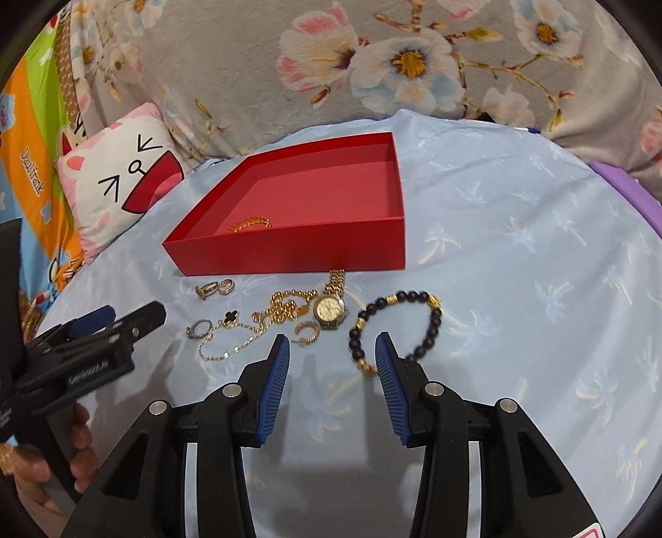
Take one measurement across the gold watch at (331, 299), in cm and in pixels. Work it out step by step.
Physical size ≈ 2.0 cm
Opposite edges: (315, 301), (343, 299)
Size in the image = √((343 − 315)² + (301 − 299)²) = 28 px
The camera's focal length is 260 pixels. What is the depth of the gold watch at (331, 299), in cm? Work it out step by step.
Depth = focal length × physical size ÷ size in the image = 260 × 2.0 ÷ 28 = 18.6 cm
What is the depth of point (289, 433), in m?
0.128
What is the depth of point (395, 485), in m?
0.095
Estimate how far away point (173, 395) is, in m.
0.155
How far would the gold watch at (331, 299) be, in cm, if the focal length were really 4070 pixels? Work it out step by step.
Depth = focal length × physical size ÷ size in the image = 4070 × 2.0 ÷ 28 = 290.7 cm
